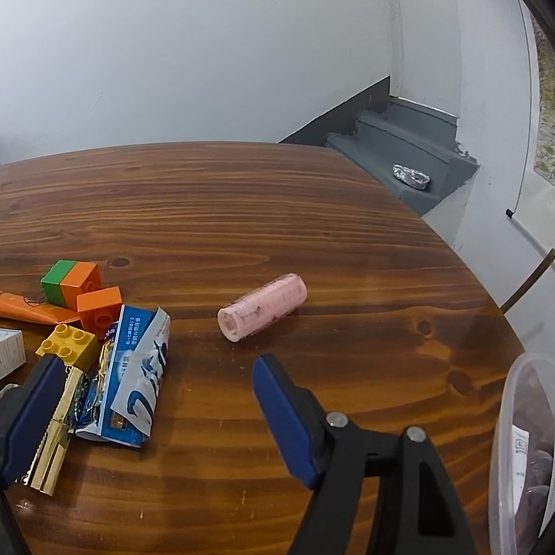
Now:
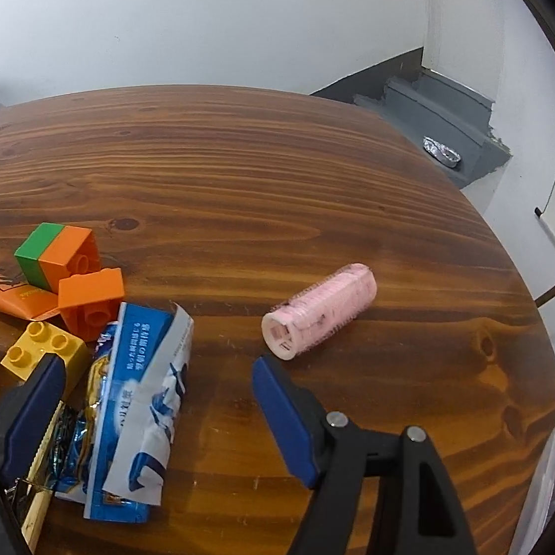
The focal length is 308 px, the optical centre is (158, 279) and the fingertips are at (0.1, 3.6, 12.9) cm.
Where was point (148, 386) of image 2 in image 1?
[140, 352]
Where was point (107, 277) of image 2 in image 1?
[110, 292]
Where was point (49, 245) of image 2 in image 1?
[67, 274]
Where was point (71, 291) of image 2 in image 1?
[85, 302]
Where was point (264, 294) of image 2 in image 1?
[223, 302]
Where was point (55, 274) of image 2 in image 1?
[72, 294]
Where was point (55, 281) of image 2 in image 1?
[73, 298]
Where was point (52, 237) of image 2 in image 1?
[69, 269]
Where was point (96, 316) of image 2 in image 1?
[102, 319]
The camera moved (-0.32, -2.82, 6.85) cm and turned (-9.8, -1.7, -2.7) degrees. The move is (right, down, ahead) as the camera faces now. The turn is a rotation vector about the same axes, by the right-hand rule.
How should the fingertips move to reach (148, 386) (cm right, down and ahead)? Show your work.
In image 1: (140, 352)
Lens distortion: small
Without the rotation = (140, 352) rotated by (9.8, 1.7, 2.7) degrees = (147, 297)
Shift in y = 297 - 386 = -89 px
Pixels from centre = 297 - 279 = 18 px
Depth = (focal length × move down - pixels from centre × move ahead) / shift = (308 × (-2.82) - 18 × 6.85) / (-89) = (-868.56 - 123.3) / (-89) = -991.86 / (-89) = 11.1 cm
Right of the camera = (x - centre x) × depth / focal length = (148 - 158) × 11.1 / 308 = -0.4 cm
Down from the camera = (y - centre y) × depth / focal length = (386 - 279) × 11.1 / 308 = 3.9 cm
From the fingertips = (right, down, depth) - fingertips = (-0.4, 3.9, 11.1) - (0.1, 3.6, 12.9) = (-0.5, 0.3, -1.8) cm
Between the fingers? yes
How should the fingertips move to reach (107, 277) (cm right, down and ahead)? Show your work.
In image 1: (110, 292)
Lens distortion: small
Without the rotation = (110, 292) rotated by (9.8, 1.7, 2.7) degrees = (120, 237)
Shift in y = 237 - 277 = -40 px
Pixels from centre = 237 - 279 = -42 px
Depth = (focal length × move down - pixels from centre × move ahead) / shift = (308 × (-2.82) - (-42) × 6.85) / (-40) = (-868.56 - (-287.7)) / (-40) = -580.86 / (-40) = 14.5 cm
Right of the camera = (x - centre x) × depth / focal length = (107 - 158) × 14.5 / 308 = -2.4 cm
Down from the camera = (y - centre y) × depth / focal length = (277 - 279) × 14.5 / 308 = -0.1 cm
From the fingertips = (right, down, depth) - fingertips = (-2.4, -0.1, 14.5) - (0.1, 3.6, 12.9) = (-2.5, -3.7, 1.6) cm
Between the fingers? no
